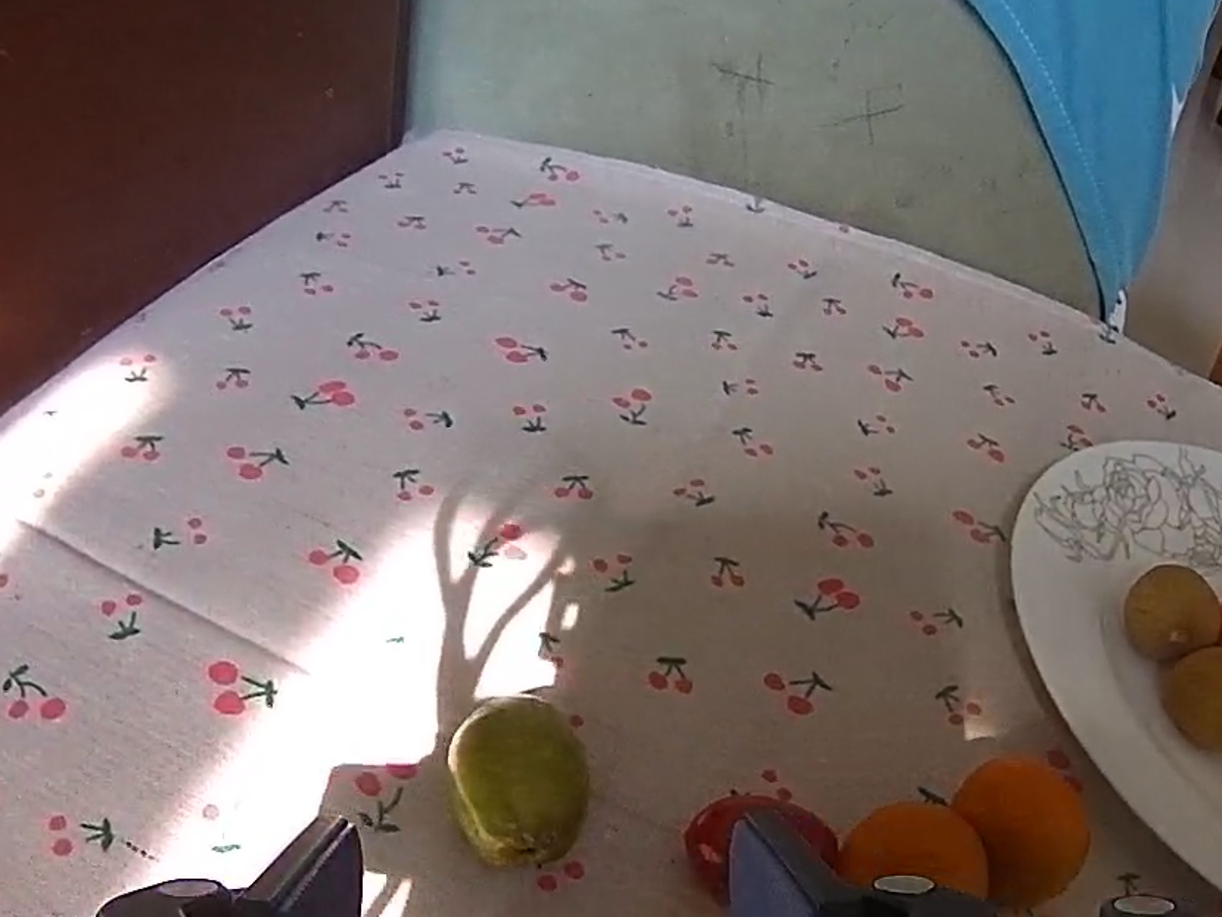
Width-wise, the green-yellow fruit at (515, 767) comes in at 1.1 inches.
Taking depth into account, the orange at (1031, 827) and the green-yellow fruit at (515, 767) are 4.3 inches apart.
